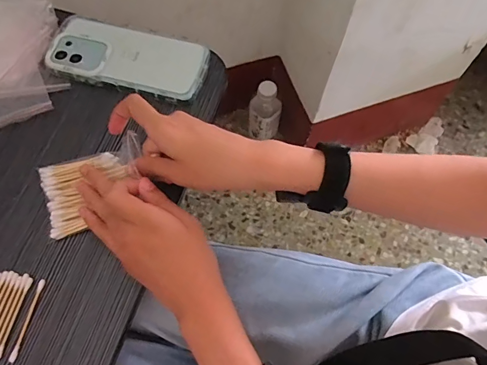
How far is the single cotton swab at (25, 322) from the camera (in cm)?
33.4
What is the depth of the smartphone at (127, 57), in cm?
42.0
